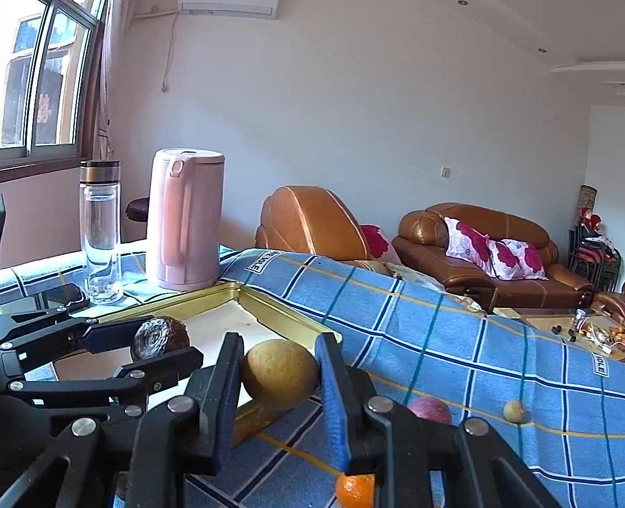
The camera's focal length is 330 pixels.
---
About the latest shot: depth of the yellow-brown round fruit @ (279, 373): 0.10 m
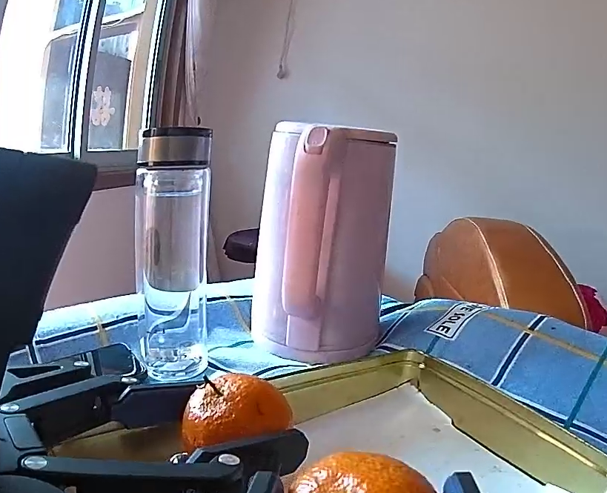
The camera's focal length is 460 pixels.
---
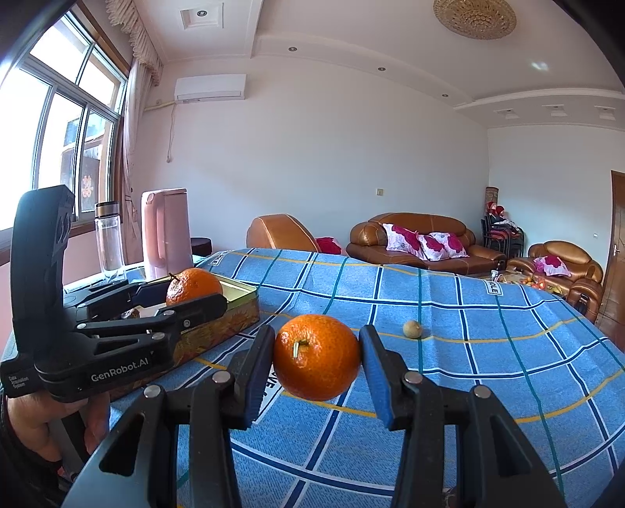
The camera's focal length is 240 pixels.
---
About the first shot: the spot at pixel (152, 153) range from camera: 2.28 m
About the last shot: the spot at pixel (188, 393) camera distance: 0.07 m
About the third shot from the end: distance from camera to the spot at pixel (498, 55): 2.54 m
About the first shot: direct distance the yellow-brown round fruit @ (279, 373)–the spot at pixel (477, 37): 3.70 m
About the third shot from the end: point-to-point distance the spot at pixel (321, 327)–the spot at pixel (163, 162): 0.34 m
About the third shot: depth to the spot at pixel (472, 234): 3.09 m
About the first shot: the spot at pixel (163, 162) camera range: 0.46 m
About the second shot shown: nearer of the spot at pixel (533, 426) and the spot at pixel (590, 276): the spot at pixel (533, 426)
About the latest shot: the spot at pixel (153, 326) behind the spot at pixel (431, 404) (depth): 0.05 m
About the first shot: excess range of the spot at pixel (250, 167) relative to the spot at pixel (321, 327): 2.10 m
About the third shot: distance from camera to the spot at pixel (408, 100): 2.64 m
